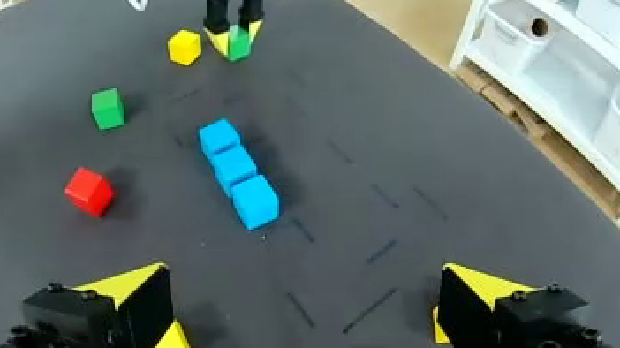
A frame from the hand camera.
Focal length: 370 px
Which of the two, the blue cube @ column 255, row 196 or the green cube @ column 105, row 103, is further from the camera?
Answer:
The green cube
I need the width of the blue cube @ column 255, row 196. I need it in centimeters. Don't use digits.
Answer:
Three centimetres
